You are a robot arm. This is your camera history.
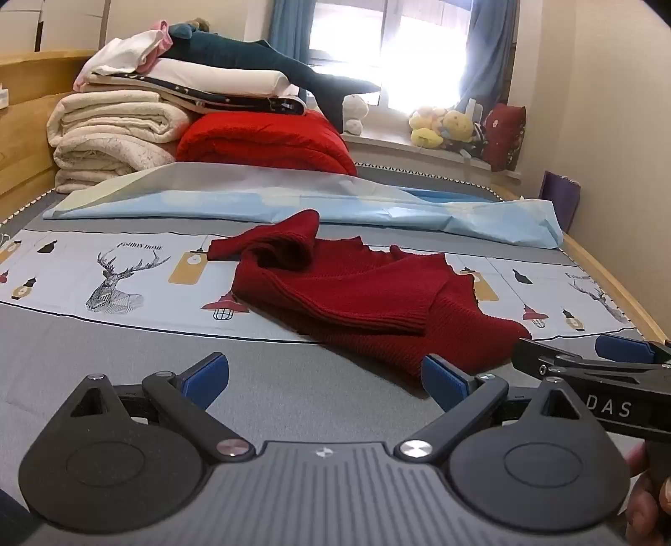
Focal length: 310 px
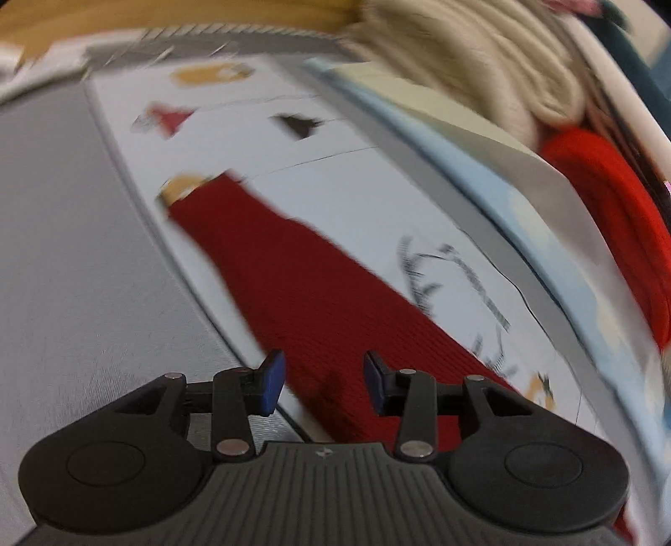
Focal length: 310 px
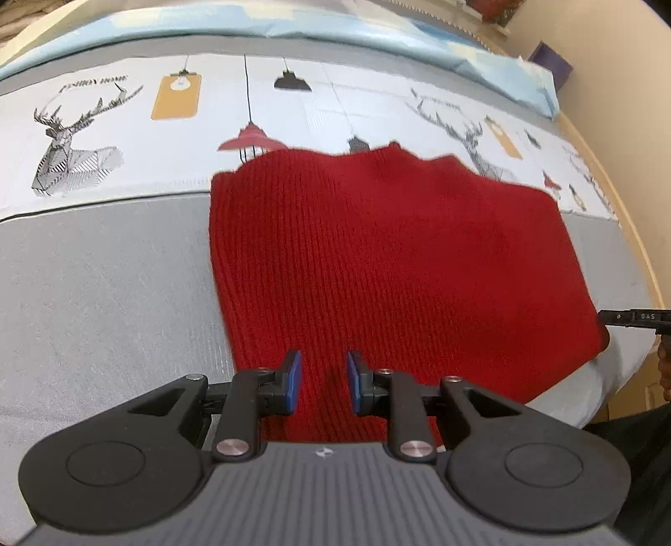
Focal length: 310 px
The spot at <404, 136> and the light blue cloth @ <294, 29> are 14 in apart.
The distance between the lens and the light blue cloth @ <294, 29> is 19 in.
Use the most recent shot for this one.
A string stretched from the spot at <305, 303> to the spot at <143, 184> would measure 8 in.
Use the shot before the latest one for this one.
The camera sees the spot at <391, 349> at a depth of 9 in.
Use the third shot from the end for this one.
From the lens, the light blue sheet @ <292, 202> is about 34 in away.
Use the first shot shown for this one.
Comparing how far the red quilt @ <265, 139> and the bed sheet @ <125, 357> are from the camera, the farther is the red quilt.
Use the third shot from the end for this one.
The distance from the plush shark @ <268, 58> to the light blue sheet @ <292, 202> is 23 in.
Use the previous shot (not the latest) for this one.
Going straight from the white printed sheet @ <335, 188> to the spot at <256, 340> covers 7 in.
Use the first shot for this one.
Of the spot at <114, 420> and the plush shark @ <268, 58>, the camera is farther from the plush shark @ <268, 58>.
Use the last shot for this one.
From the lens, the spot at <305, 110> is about 15 in away.
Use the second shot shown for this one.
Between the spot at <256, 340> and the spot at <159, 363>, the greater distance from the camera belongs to the spot at <256, 340>.
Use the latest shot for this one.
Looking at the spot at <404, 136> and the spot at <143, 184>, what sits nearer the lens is the spot at <143, 184>.
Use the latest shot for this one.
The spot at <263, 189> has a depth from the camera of 10 in.
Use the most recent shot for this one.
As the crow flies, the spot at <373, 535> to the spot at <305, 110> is 17 in.
